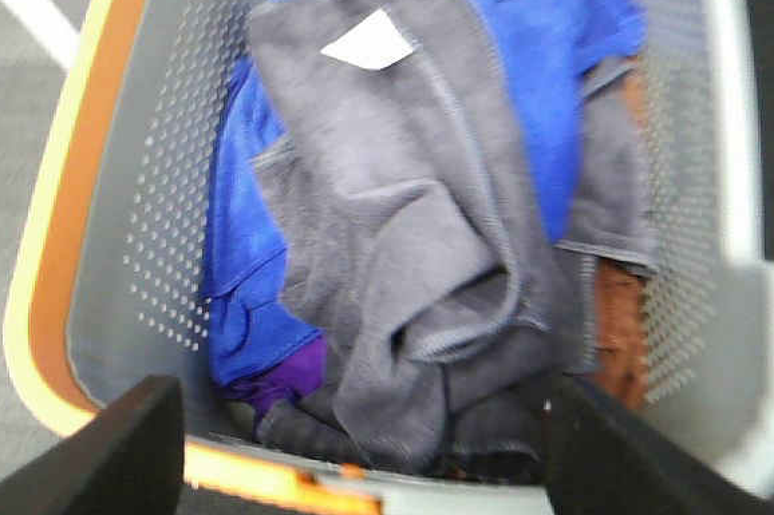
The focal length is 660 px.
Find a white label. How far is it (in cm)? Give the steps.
Pixel: (367, 43)
Opposite edges: (352, 28), (381, 70)
Size in pixels = √((381 - 352)² + (70 - 28)²) = 51 px
True size ≈ 2.5 cm
Depth = focal length × true size / size in pixels = 660 × 2.5 / 51 = 32.4 cm
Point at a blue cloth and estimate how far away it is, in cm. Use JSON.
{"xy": [543, 79], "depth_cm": 38.7}
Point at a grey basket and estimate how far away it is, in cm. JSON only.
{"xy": [162, 214], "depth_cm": 33.4}
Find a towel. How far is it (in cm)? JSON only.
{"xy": [397, 229], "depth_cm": 28.4}
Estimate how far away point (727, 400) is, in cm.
22.3
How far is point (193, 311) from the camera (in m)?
0.366
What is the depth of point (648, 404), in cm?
32.4
